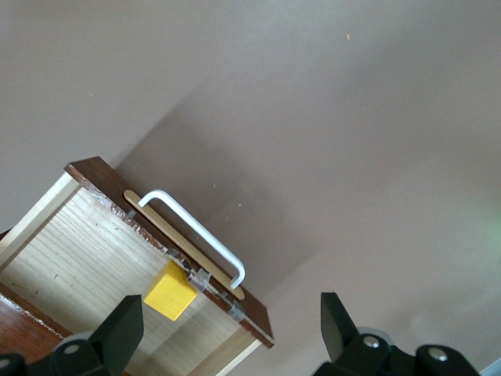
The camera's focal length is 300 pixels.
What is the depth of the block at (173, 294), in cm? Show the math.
Physical span ≈ 5.2 cm
Edges: (155, 280), (188, 305)
Span in pixels = √((188 - 155)² + (305 - 280)²) = 41 px
Depth = focal length · physical span / span in pixels = 300 · 5.2 / 41 = 38.0 cm
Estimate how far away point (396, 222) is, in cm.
54.5
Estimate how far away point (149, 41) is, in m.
0.453
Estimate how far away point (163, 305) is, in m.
0.379
